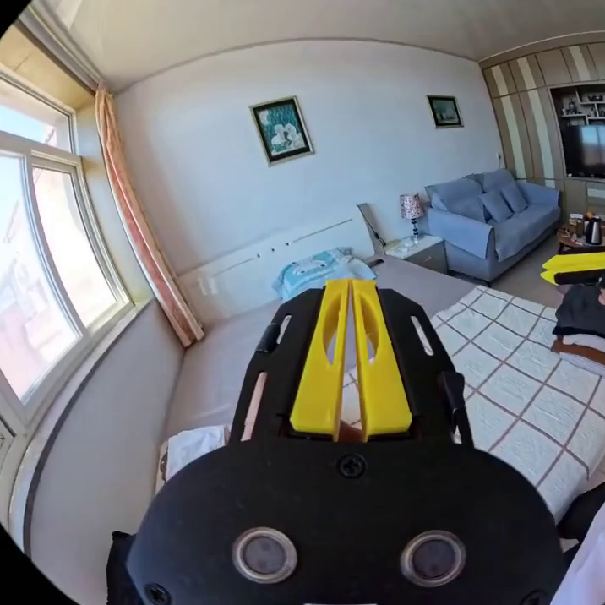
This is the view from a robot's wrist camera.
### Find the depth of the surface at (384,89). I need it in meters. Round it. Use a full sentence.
The estimated depth of the surface at (384,89) from the camera is 1.7 m.

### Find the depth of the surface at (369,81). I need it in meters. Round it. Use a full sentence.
The estimated depth of the surface at (369,81) from the camera is 1.6 m.

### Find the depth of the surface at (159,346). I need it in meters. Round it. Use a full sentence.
The estimated depth of the surface at (159,346) from the camera is 1.4 m.

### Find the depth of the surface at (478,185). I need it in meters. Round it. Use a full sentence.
The estimated depth of the surface at (478,185) from the camera is 2.0 m.

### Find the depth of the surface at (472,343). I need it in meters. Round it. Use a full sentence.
The estimated depth of the surface at (472,343) from the camera is 0.8 m.

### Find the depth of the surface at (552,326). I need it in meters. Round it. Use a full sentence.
The estimated depth of the surface at (552,326) from the camera is 0.6 m.

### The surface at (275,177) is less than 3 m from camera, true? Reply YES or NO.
YES

